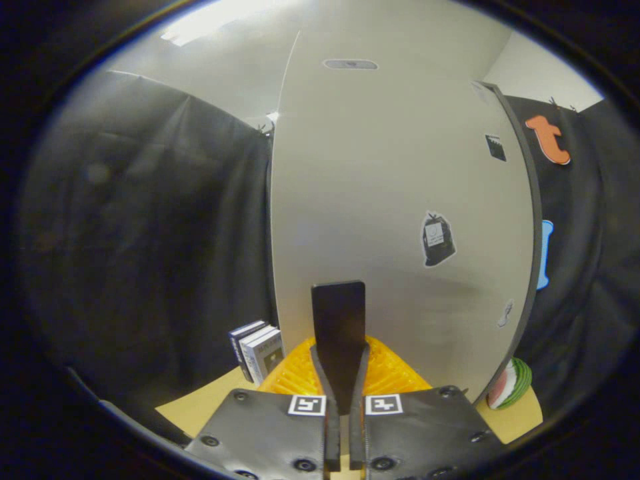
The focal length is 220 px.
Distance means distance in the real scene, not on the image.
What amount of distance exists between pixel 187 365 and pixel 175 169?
31.82 inches

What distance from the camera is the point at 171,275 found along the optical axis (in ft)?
2.019

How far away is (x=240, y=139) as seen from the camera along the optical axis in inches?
36.11

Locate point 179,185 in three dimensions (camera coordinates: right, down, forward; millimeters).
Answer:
(-524, -230, 660)

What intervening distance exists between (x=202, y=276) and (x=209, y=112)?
81.6 centimetres

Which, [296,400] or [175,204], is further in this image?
[175,204]

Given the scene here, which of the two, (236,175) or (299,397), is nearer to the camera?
(299,397)

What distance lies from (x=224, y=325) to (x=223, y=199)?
1.932ft

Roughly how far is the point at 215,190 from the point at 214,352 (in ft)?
2.443

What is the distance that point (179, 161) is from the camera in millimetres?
647

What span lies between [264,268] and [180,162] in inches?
25.52

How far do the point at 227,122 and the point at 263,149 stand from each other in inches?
10.63

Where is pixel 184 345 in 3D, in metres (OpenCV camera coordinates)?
(-0.505, 0.418, 0.582)

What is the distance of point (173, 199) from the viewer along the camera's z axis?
2.096ft

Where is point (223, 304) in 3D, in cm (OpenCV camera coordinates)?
(-39.8, 29.0, 79.2)

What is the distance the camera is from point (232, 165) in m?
0.889

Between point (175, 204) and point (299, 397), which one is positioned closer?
point (299, 397)

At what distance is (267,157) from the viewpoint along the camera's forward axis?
3.479 feet

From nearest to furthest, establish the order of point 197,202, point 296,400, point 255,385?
point 296,400 → point 255,385 → point 197,202

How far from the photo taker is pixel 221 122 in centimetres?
80.5

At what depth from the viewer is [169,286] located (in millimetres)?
602

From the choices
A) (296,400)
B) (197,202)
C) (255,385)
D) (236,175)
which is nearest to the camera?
(296,400)

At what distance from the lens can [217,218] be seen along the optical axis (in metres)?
0.822
